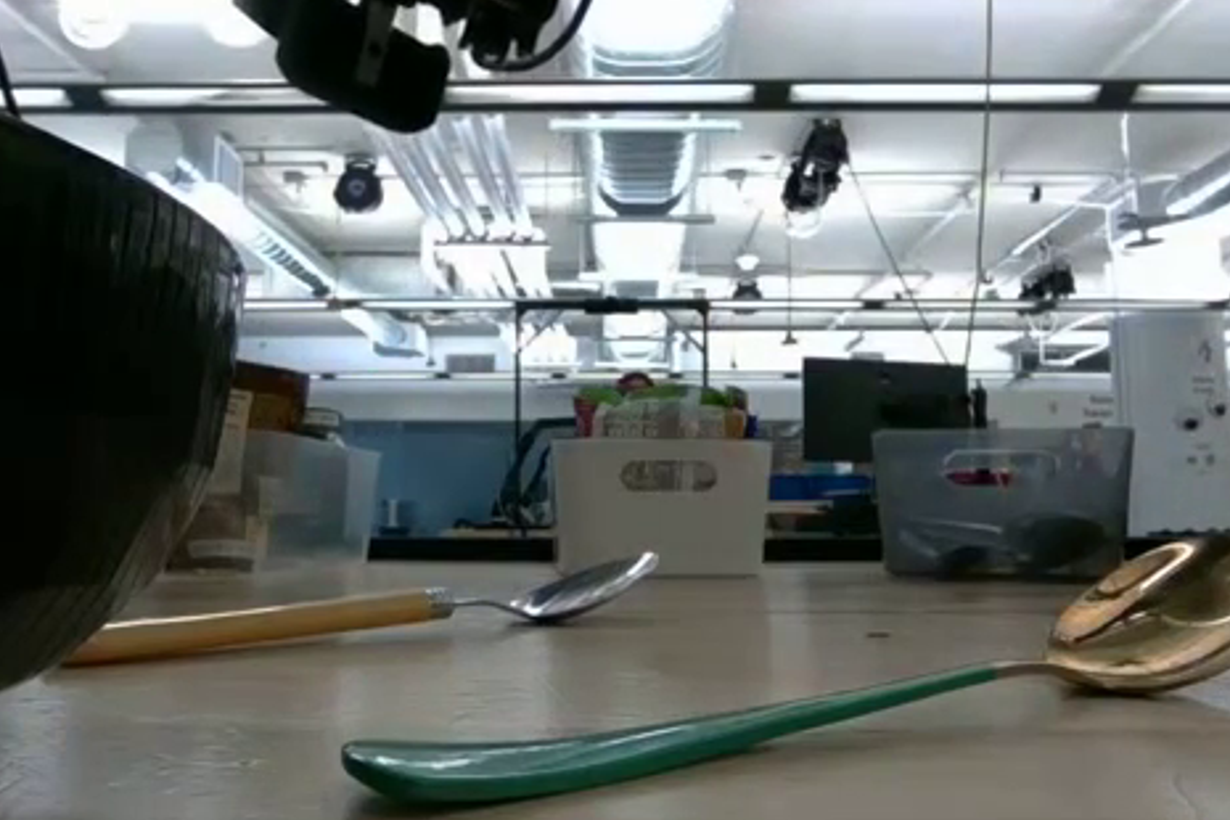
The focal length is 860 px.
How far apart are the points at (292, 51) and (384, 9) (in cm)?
4.4
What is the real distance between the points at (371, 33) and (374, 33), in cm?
0.1
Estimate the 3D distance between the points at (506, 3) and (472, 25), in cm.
1.8
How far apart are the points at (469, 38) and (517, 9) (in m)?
0.024
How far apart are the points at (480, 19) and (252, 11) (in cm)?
12.2
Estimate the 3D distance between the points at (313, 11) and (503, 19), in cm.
9.9
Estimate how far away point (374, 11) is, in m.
0.331
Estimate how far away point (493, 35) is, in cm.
38.4
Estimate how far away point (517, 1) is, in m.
0.380
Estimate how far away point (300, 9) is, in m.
0.310
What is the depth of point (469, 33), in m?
0.381
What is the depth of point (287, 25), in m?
0.318
